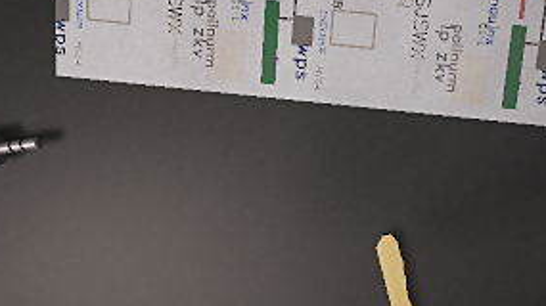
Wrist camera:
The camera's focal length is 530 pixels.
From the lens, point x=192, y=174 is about 17.5 centimetres away.
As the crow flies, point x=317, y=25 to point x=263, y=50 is 1.8 centimetres.
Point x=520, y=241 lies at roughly 15.0 centimetres from the camera.
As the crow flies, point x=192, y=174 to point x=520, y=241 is 10.4 centimetres.
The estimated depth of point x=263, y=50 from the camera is 16.4 centimetres.
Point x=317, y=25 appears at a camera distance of 15.9 centimetres.
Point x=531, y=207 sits 14.8 centimetres from the camera.
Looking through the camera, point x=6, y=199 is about 19.2 centimetres away.
